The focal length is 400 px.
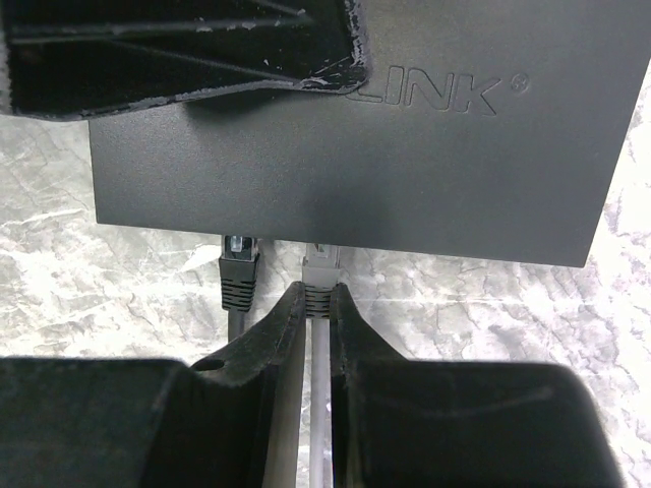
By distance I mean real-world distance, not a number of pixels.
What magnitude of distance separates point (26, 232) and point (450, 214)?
0.511 ft

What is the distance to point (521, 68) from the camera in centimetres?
11.2

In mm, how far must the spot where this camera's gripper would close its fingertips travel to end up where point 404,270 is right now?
35

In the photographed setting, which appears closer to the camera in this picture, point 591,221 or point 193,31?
point 193,31

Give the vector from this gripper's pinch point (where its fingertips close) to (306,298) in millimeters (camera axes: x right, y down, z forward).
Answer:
(-3, 0, -17)

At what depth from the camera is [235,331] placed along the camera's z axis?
15.5cm

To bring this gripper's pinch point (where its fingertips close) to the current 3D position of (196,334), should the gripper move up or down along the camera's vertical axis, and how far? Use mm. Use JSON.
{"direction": "down", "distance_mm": 20}

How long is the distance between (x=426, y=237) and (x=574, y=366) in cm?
10.4

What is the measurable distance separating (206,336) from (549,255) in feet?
0.436

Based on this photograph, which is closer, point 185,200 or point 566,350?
point 185,200

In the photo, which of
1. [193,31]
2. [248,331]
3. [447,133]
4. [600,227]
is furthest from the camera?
[600,227]

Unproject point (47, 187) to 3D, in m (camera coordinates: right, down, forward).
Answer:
(-0.105, -0.020, 0.146)

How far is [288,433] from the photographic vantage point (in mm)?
71

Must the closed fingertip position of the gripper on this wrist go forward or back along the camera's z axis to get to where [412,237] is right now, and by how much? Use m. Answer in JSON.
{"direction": "back", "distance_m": 0.022}

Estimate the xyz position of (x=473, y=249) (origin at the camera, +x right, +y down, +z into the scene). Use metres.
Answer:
(0.045, 0.002, 0.129)

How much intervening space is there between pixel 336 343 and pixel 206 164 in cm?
6.7

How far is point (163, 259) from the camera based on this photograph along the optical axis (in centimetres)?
15.5

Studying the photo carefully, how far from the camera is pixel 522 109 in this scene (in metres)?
0.115

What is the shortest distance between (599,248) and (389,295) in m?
0.085

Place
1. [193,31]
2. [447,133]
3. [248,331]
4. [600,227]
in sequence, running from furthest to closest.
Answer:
[600,227] > [447,133] > [248,331] > [193,31]

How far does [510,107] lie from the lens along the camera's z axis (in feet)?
0.377

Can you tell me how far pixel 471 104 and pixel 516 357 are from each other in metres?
0.113

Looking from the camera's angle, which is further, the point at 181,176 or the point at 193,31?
the point at 181,176

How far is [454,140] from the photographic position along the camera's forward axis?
0.118 m

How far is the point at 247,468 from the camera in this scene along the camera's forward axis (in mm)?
56

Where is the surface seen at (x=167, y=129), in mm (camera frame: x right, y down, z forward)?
(-48, -33, 116)

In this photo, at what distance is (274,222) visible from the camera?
0.125 metres
